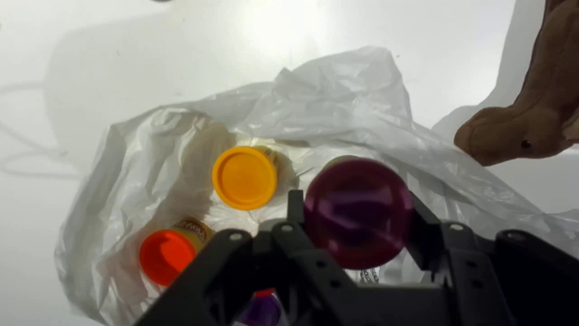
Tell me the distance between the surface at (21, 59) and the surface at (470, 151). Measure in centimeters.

41.6 centimeters

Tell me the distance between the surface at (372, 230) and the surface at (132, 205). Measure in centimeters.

17.5 centimeters

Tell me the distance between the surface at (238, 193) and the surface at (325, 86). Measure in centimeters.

10.5 centimeters

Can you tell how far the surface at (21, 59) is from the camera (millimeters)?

327 millimeters

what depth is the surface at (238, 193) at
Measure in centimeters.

26.2 centimeters

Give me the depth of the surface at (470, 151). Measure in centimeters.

24.0 centimeters

